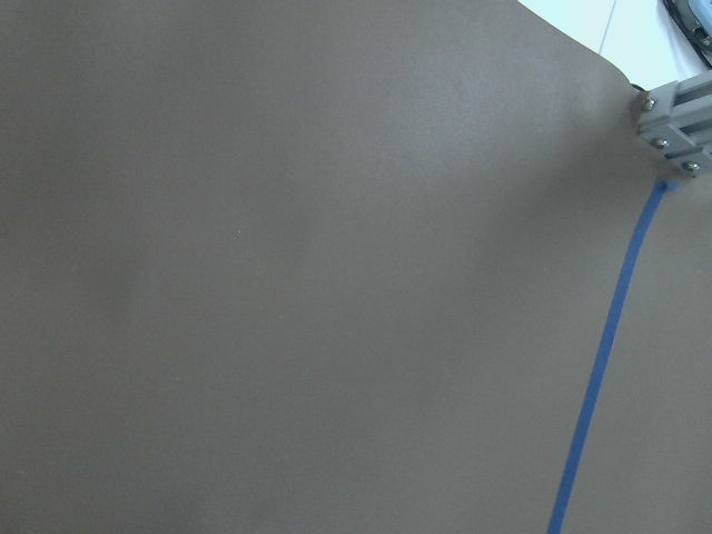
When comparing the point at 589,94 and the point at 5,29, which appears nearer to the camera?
the point at 5,29

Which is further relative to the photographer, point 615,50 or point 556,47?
point 615,50

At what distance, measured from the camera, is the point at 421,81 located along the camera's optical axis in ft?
0.933

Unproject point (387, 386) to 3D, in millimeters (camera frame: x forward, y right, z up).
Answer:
(271, 17, -62)

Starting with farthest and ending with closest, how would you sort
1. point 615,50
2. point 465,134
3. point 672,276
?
1. point 615,50
2. point 672,276
3. point 465,134

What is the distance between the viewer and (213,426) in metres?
0.237

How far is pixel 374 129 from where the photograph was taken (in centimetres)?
27.3

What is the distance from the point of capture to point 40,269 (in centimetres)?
21.4

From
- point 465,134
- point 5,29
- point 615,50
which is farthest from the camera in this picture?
point 615,50

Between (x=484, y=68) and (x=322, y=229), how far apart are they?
139 millimetres

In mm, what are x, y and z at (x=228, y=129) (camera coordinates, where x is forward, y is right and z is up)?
(245, -60, 66)

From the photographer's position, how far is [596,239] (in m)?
0.328

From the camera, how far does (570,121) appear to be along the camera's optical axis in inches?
12.71

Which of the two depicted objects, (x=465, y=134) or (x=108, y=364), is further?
(x=465, y=134)

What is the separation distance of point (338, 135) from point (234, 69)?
5.9cm

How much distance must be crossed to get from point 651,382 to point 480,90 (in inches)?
8.73

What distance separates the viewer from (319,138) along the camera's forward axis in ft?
0.857

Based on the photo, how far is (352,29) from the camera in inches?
10.62

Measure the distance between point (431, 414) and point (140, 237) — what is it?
172 millimetres

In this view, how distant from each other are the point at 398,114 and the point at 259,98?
75 mm

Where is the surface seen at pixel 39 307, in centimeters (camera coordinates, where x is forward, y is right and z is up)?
(21.3, -13.1, -1.6)

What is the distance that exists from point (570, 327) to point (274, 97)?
0.220 metres

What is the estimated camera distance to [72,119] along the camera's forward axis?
0.722 ft
